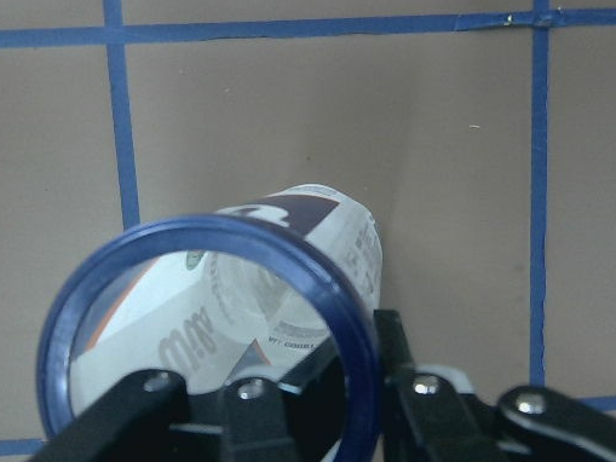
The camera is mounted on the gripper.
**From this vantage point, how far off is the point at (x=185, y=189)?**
Approximately 32.3cm.

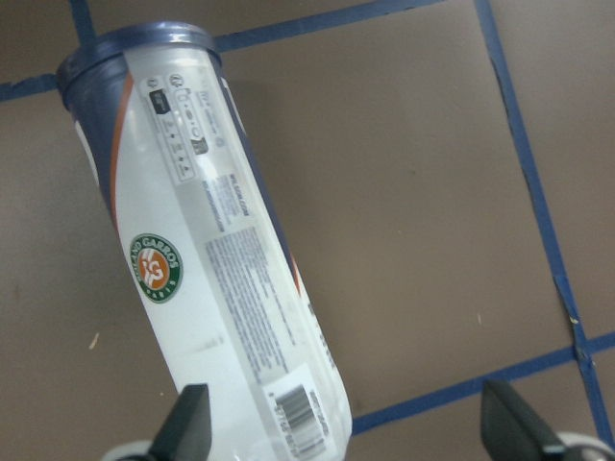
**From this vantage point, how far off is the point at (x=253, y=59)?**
Approximately 26.4cm.

